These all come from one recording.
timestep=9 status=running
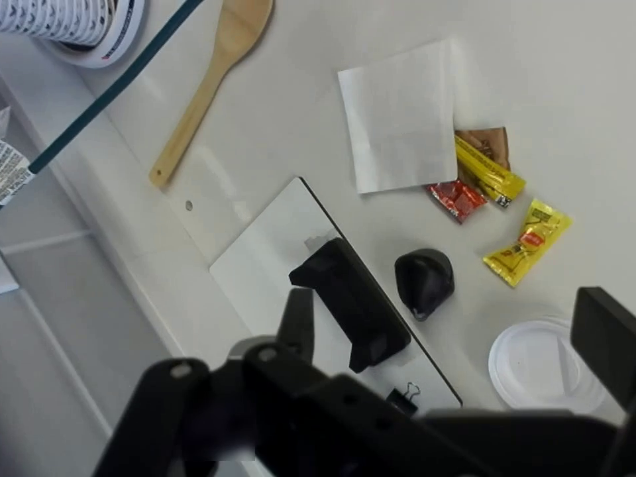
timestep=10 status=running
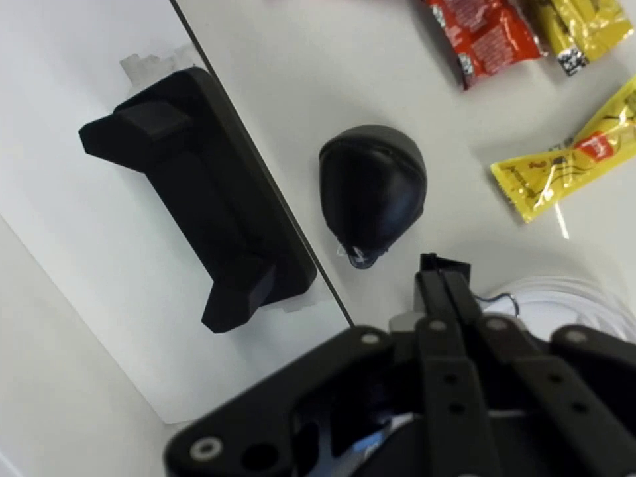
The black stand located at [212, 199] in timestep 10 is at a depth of 27 cm.
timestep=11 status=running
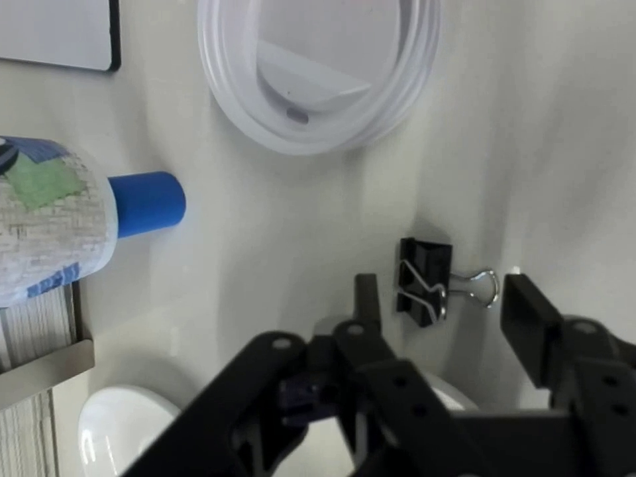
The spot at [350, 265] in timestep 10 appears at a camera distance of 29 cm.
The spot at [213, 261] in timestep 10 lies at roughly 29 cm from the camera.
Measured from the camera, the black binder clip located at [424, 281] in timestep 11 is 19 cm away.
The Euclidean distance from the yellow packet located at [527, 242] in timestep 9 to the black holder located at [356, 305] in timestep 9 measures 18 cm.
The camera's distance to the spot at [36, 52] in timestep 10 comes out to 28 cm.
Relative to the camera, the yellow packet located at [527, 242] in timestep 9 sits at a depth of 41 cm.
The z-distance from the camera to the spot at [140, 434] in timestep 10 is 39 cm.
